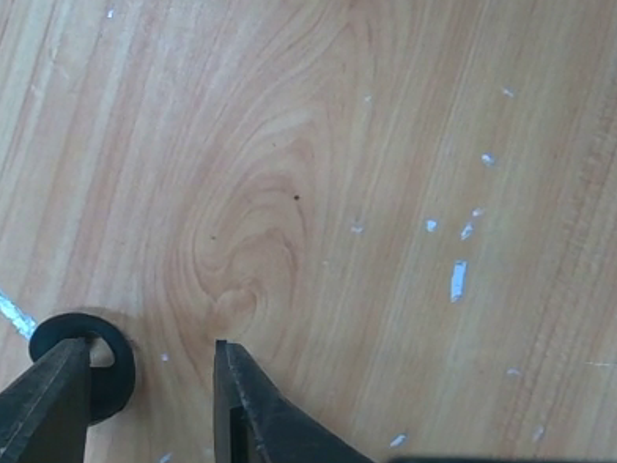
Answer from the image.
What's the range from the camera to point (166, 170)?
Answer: 157 mm
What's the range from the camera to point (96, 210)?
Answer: 156 mm
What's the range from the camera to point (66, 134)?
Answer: 157 mm
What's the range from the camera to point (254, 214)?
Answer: 157 mm
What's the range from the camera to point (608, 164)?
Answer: 159 mm
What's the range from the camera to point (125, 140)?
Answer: 157 mm
